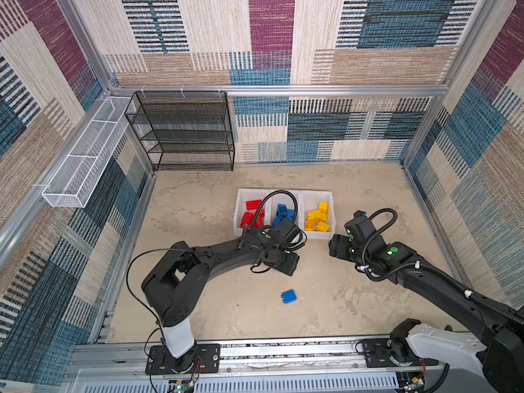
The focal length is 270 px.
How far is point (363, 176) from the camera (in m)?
1.19
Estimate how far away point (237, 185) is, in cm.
115.8
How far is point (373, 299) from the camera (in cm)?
85.0
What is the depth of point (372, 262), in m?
0.60
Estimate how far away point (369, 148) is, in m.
1.21
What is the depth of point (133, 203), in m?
1.12
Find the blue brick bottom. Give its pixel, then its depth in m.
(288, 296), 0.852 m
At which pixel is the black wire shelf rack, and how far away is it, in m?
(179, 130), 1.118 m
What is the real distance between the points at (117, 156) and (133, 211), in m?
0.24
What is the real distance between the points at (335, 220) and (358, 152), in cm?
43.7
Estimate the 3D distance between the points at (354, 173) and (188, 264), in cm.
89.7
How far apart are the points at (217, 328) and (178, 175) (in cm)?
67.4
